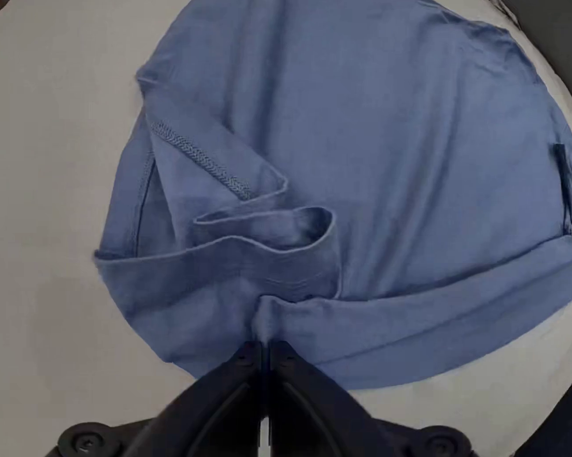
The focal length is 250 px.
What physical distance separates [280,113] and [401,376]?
187 mm

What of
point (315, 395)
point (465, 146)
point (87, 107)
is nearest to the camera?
point (315, 395)

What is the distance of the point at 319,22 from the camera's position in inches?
5.03

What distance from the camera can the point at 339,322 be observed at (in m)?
0.125

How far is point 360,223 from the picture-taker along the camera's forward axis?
0.130 metres

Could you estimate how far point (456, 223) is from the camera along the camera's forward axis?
0.135m

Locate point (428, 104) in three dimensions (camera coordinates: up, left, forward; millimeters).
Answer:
(80, -93, 134)

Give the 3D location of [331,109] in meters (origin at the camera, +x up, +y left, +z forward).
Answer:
(0.066, -0.026, 0.129)

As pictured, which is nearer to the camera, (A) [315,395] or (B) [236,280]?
(A) [315,395]

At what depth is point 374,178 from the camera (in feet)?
0.429

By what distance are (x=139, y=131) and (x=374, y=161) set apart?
13.3 cm

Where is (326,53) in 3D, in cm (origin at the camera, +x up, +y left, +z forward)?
(10.7, -2.6, 12.8)

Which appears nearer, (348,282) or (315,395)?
(315,395)

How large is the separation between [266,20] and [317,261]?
0.494 feet

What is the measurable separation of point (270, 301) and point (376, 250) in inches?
2.51

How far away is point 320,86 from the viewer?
0.421 feet

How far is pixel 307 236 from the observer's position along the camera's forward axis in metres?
0.120

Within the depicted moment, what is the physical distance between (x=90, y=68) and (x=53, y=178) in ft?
0.276

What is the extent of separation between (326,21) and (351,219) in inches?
5.17

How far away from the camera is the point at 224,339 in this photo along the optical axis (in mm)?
117

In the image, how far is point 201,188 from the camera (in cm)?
11.7

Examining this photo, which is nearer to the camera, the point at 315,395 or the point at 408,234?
the point at 315,395

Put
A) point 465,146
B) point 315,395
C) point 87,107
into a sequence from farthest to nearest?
point 465,146 → point 87,107 → point 315,395
